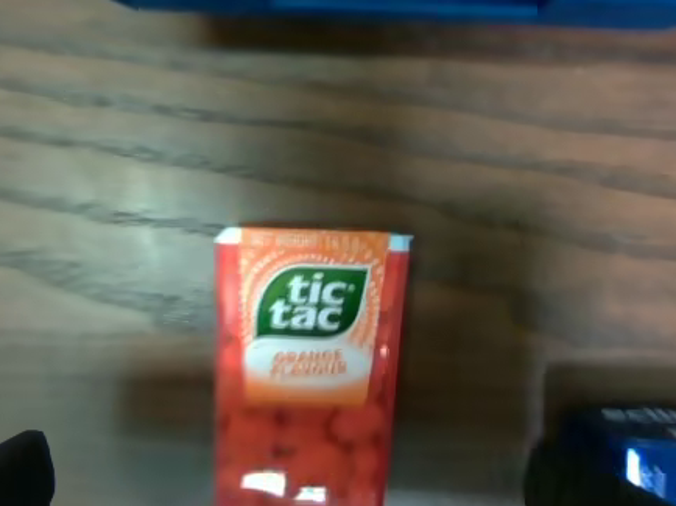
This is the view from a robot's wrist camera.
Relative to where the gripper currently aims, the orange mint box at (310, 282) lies 0.5 cm right and 2.9 cm up.
